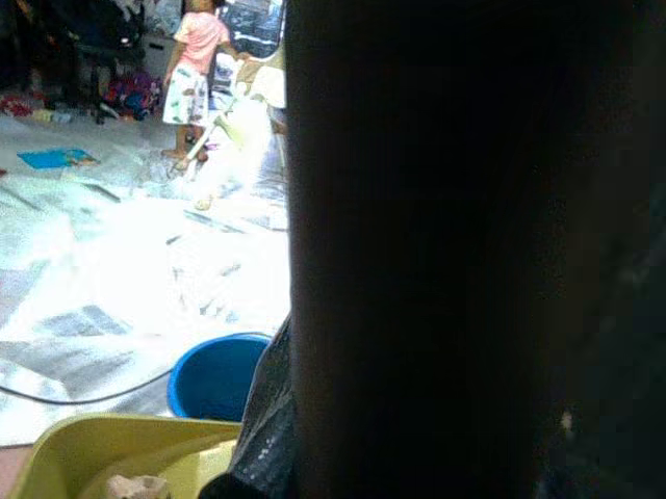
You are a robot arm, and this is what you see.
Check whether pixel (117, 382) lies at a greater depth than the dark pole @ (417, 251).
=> yes
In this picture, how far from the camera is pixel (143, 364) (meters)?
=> 1.049 m
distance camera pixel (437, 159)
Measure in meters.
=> 0.057 m
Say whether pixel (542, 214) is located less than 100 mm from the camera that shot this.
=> yes
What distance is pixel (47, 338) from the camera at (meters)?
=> 1.046 m
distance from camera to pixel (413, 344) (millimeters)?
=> 61 mm
